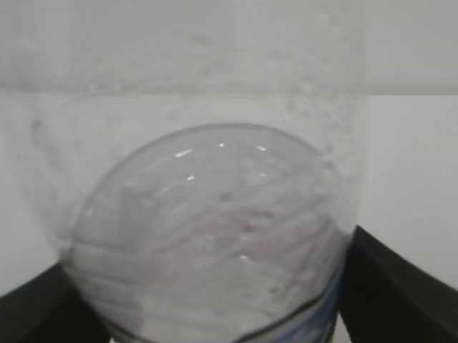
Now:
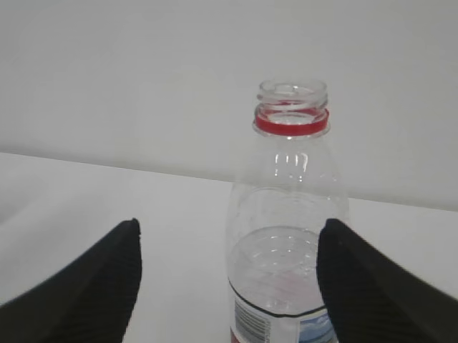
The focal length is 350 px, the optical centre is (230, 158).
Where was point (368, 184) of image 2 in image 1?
[349, 74]
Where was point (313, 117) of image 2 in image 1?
out of view
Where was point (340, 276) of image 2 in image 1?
on the gripper
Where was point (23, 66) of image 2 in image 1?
out of view
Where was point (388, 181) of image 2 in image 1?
[376, 67]
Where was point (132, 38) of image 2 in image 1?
out of view
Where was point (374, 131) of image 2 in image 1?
out of view
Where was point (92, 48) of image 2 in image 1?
out of view
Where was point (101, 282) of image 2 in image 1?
on the gripper
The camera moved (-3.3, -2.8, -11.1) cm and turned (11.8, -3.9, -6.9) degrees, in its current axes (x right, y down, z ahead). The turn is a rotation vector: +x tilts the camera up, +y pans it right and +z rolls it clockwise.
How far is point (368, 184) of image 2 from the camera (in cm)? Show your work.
Same point in image 1: (349, 74)
Lens distortion: small
Without the rotation = (349, 74) rotated by (-11.8, 3.9, 6.9) degrees = (378, 163)
Shift in y = 163 - 184 = -21 px
Pixels from centre = 163 - 158 = 5 px
Depth = (focal length · move down - pixels from centre · move ahead) / shift = (350 · (-2.8) - 5 · (-11.1)) / (-21) = (-980 - (-55.5)) / (-21) = -924.5 / (-21) = 44.0 cm
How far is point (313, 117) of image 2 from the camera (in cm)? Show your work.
Same point in image 1: out of view, so can't triangulate
Depth ≈ 14.5 cm
